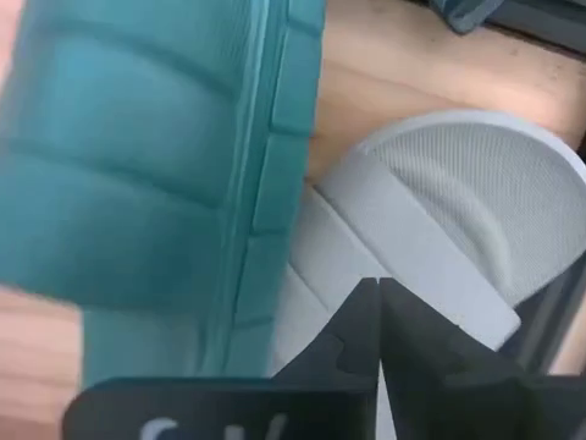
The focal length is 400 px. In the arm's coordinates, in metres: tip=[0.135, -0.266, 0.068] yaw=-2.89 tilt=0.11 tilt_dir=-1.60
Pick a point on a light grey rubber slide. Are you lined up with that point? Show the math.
Light grey rubber slide: at (454, 208)
Spot straight below the gripper: (372, 252)
Gap right in the picture ≈ 0.037 m
Gap up in the picture ≈ 0.009 m
Picture right, in the arm's axes = (cos(yaw), sin(yaw)) = (cos(-2.89), sin(-2.89)) = (-0.969, -0.249)
Picture up, in the arm's axes = (-sin(yaw), cos(yaw)) = (0.249, -0.969)
Move = gap right × picture right + gap up × picture up = 0.037 × (-0.969, -0.249) + 0.009 × (0.249, -0.969) = (-0.034, -0.018) m
New position = tip + move = (0.135, -0.266) + (-0.034, -0.018) = (0.101, -0.284) m
Length of the move = √((-0.034)² + (-0.018)²) = 0.038 m
Lined up (within 0.02 m)? 0.038 ≥ 0.02, so no
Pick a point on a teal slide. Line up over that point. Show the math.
Teal slide: at (132, 190)
Spot straight below the gripper: (372, 252)
Gap right in the picture ≈ -0.053 m
Gap up in the picture ≈ 0.032 m
Picture right, in the arm's axes = (cos(yaw), sin(yaw)) = (cos(-2.89), sin(-2.89)) = (-0.969, -0.249)
Picture up, in the arm's axes = (-sin(yaw), cos(yaw)) = (0.249, -0.969)
Move = gap right × picture right + gap up × picture up = -0.053 × (-0.969, -0.249) + 0.032 × (0.249, -0.969) = (0.059, -0.018) m
New position = tip + move = (0.135, -0.266) + (0.059, -0.018) = (0.194, -0.284) m
Length of the move = √(0.059² + (-0.018)²) = 0.062 m
Already lined up (within 0.02 m)? 0.062 ≥ 0.02, so no
